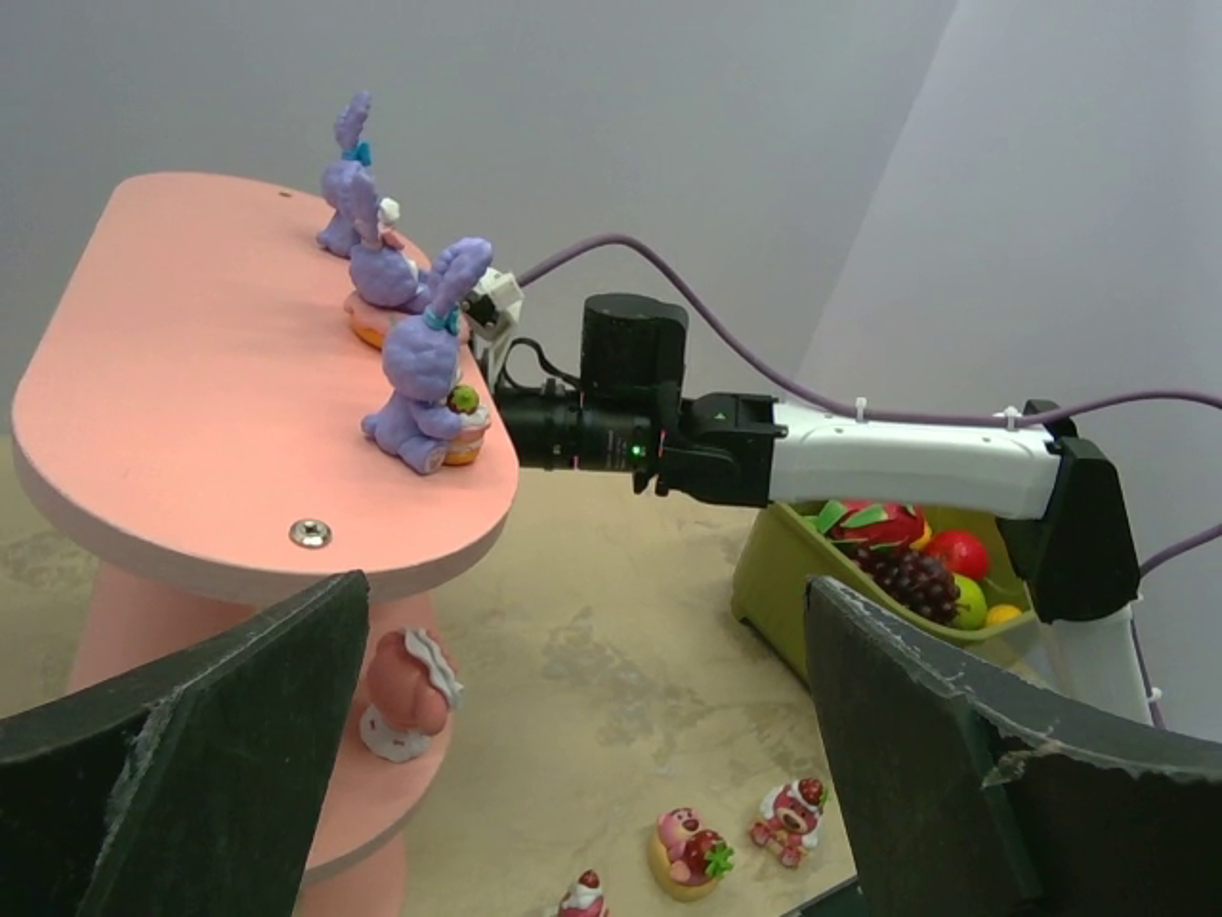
How wide does the white-and-red toy at pixel (791, 810) measure? Roughly 4.7 centimetres.
How wide does the pink toy at pixel (413, 686) measure? Roughly 4.5 centimetres.
Tell me the distance from the camera to the pink toy at pixel (413, 686). The camera is 34.6 centimetres from the pink toy at pixel (413, 686).
how long the pink toy at pixel (413, 686) is? That's around 6.7 centimetres.
